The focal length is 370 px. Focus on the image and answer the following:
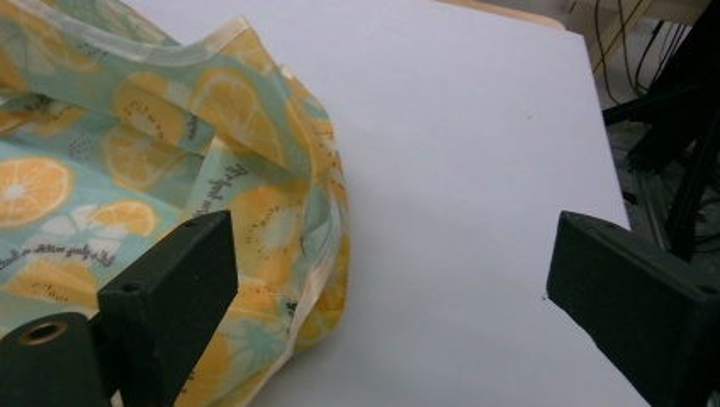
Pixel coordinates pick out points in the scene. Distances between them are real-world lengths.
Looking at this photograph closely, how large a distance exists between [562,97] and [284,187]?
250 mm

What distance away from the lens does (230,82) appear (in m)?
0.144

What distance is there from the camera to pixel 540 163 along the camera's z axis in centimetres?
24.4

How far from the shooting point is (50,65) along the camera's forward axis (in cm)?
18.8

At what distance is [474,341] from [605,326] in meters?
0.098

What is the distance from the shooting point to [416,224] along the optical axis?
20.5cm

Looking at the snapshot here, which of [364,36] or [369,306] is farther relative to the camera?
[364,36]

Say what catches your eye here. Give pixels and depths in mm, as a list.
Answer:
- bag (111,170): 198 mm

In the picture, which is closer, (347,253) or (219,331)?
(219,331)

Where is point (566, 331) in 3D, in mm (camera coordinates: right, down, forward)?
(100, 62, 177)

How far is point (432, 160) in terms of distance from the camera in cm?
23.6

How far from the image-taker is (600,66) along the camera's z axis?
1.335 meters

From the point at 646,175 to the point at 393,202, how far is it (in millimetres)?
1363

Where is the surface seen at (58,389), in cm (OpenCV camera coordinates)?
(-3.8, 2.4, 4.7)

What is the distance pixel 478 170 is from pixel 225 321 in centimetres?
17.3

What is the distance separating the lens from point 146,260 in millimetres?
71

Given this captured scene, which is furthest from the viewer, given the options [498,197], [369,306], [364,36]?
[364,36]

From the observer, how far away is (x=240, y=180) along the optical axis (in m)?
0.157
